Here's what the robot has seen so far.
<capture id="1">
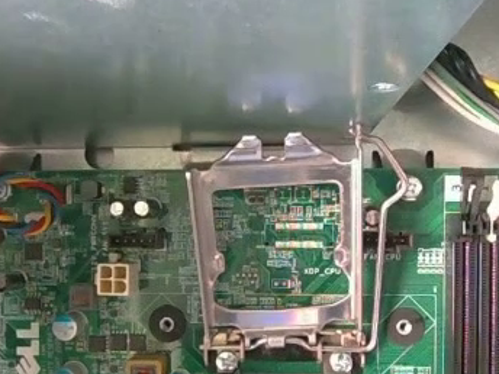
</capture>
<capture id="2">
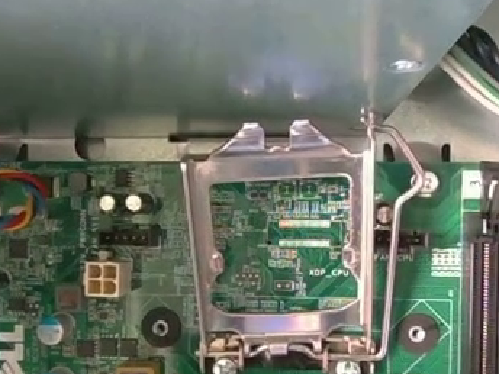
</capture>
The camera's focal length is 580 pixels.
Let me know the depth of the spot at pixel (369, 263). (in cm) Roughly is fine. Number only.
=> 15
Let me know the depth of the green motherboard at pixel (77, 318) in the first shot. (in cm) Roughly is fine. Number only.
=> 18
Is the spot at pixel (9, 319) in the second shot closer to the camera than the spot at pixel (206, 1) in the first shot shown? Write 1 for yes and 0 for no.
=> 0
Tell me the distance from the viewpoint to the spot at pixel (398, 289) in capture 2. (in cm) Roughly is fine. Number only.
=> 17
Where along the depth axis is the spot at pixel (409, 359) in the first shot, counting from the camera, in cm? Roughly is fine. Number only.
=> 18
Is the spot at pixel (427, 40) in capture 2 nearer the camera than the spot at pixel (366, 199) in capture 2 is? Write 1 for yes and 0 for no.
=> 1
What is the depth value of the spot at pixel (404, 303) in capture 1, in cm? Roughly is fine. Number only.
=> 18
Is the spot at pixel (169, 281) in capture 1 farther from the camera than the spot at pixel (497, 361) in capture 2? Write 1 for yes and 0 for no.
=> 1
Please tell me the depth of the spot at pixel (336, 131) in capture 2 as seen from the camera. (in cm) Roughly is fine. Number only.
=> 17
